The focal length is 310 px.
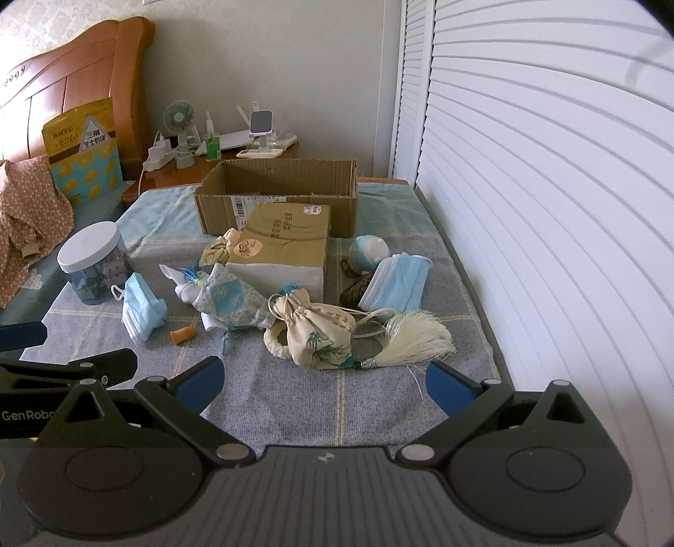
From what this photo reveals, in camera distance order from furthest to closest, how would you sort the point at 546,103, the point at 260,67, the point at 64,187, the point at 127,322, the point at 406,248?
the point at 260,67
the point at 64,187
the point at 406,248
the point at 127,322
the point at 546,103

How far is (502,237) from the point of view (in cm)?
29.7

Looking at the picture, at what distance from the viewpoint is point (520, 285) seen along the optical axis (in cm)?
26.5

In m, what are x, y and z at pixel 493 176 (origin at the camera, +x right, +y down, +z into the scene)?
(0.189, -0.129, 0.308)

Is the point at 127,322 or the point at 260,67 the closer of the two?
the point at 127,322

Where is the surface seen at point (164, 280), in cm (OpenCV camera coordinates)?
(-20.8, -1.2, 36.8)

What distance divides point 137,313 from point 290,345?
17.2 centimetres

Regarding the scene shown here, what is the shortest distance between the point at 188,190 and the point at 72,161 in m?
0.525

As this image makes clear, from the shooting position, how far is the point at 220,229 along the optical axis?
0.430 meters

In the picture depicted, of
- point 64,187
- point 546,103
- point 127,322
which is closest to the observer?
point 546,103

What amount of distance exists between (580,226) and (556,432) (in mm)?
199

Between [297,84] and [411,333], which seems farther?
[297,84]

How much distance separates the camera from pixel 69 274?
29.8cm

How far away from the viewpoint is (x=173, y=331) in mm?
289

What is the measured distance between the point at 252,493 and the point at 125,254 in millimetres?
422

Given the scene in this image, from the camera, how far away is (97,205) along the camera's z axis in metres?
0.735

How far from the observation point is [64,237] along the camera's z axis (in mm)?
616

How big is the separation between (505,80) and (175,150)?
98.7 centimetres

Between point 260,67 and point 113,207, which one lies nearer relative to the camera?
point 113,207

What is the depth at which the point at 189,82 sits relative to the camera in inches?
33.99

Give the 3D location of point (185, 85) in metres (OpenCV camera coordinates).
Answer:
(-0.505, -0.728, 0.867)

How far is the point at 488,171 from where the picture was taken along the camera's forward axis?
1.040 ft

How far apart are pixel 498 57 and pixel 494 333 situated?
1.037 ft
